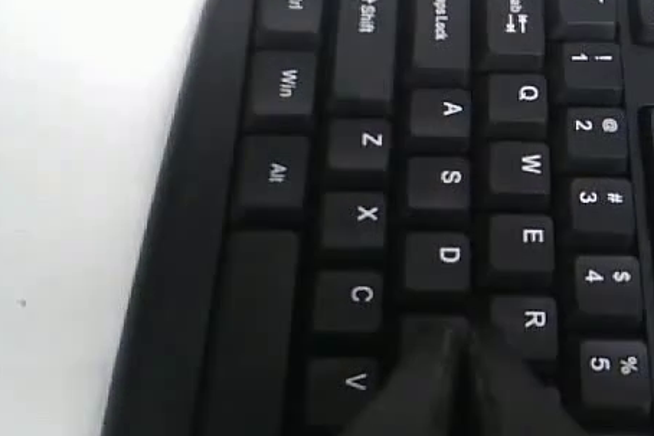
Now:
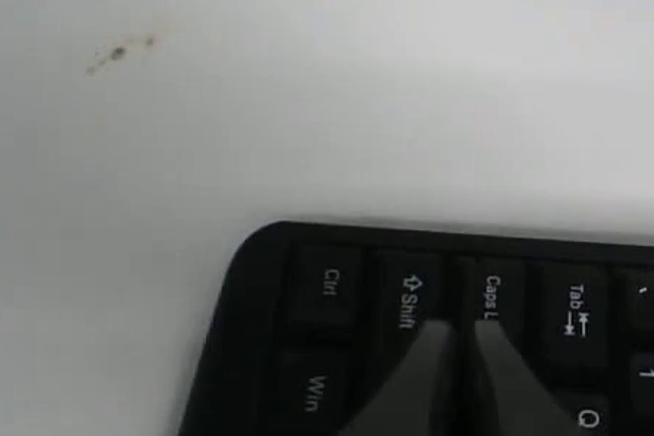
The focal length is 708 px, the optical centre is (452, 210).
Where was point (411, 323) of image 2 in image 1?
[369, 27]
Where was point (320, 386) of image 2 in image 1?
[291, 77]
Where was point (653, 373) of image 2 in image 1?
[583, 56]
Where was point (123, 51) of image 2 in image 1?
out of view
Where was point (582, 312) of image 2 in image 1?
[521, 15]
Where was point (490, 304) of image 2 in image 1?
[440, 11]
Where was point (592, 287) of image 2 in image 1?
out of view
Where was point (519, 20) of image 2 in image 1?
out of view
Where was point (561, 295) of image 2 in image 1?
[502, 0]
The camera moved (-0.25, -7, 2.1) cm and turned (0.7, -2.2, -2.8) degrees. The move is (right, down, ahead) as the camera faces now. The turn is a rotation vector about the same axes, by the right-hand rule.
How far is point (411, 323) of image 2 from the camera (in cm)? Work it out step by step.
In image 1: (369, 27)
Lens distortion: small
Corrected for the turn = (369, 27) rotated by (-0.7, 2.2, 2.8) degrees = (405, 34)
Parallax in y = 34 - 323 = -289 px
Pixels from centre = 34 - 210 = -176 px
Depth = (focal length * move down - pixels from centre * move ahead) / parallax = (708 * (-7) - (-176) * 2.1) / (-289) = (-4956 - (-369.6)) / (-289) = -4586.4 / (-289) = 15.9 cm
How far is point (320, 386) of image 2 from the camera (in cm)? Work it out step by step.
In image 1: (291, 77)
Lens distortion: small
Corrected for the turn = (291, 77) rotated by (-0.7, 2.2, 2.8) degrees = (326, 80)
Parallax in y = 80 - 386 = -306 px
Pixels from centre = 80 - 210 = -130 px
Depth = (focal length * move down - pixels from centre * move ahead) / parallax = (708 * (-7) - (-130) * 2.1) / (-306) = (-4956 - (-273)) / (-306) = -4683 / (-306) = 15.3 cm
